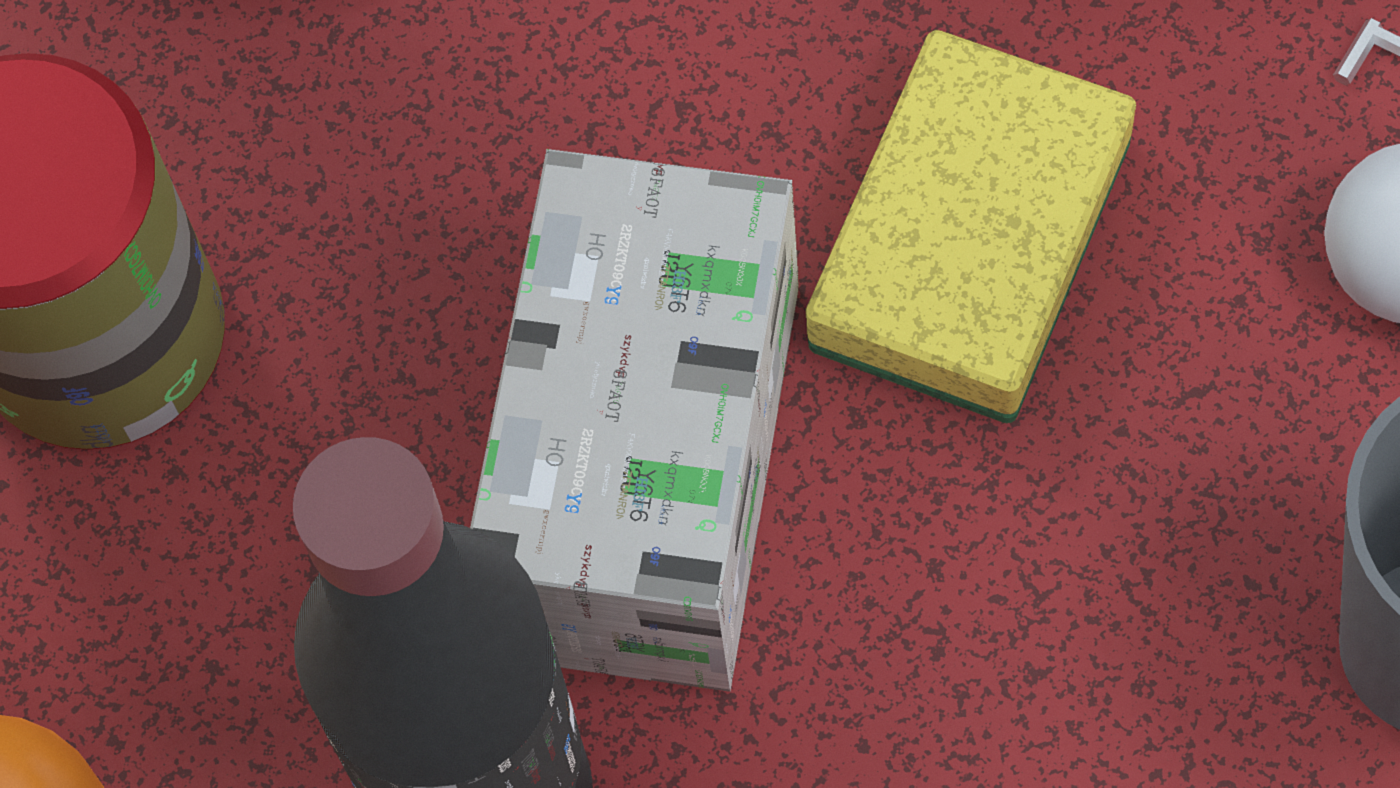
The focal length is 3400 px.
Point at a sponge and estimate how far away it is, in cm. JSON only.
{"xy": [970, 226], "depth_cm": 96.1}
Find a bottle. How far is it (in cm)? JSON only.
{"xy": [424, 637], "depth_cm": 76.0}
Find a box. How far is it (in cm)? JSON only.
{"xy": [642, 409], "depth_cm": 89.6}
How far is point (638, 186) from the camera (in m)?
0.920
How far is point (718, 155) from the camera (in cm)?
100.4
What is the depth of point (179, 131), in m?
1.016
